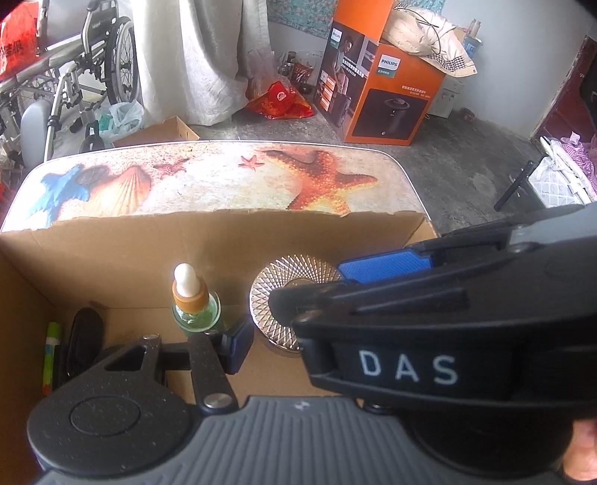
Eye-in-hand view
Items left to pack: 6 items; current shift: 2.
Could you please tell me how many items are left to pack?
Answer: 6 items
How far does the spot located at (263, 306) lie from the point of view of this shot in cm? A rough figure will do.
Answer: Depth: 15 centimeters.
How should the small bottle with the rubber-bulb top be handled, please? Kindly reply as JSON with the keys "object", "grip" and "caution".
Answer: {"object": "small bottle with a rubber-bulb top", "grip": "hold it gently around the body and keep it upright", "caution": "avoid squeezing the soft bulb or knocking the bottle over"}
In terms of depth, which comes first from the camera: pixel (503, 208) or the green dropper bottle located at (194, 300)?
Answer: The green dropper bottle located at (194, 300) is the nearer one.
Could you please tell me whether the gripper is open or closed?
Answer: It is open.
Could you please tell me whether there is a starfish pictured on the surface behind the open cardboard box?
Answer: Yes, a starfish is pictured on that surface.
